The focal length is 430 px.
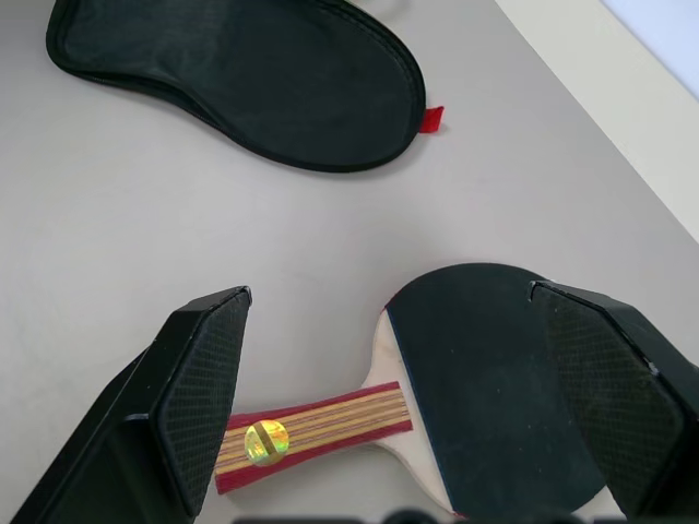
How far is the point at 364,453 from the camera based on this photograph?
0.219 meters

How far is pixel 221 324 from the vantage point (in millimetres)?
84

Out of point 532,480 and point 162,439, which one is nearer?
point 162,439

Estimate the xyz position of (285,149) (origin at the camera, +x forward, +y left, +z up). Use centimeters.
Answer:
(29.3, 3.9, 7.7)

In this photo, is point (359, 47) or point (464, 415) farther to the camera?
point (359, 47)

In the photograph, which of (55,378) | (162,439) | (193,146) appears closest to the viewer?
(162,439)

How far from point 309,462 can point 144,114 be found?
0.787 feet

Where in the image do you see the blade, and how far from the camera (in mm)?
(493, 370), 247 mm

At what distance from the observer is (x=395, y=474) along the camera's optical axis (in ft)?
0.716

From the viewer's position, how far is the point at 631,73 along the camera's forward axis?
17.37 inches

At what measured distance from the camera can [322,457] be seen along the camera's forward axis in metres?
0.213

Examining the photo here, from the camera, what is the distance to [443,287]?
0.264m

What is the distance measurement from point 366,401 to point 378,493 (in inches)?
1.77

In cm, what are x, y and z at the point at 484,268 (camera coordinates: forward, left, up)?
(27.8, -9.1, -0.4)

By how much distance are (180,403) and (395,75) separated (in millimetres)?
343

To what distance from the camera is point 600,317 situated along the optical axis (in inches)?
3.07

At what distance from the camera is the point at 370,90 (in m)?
0.340

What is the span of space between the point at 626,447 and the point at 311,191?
0.240 m
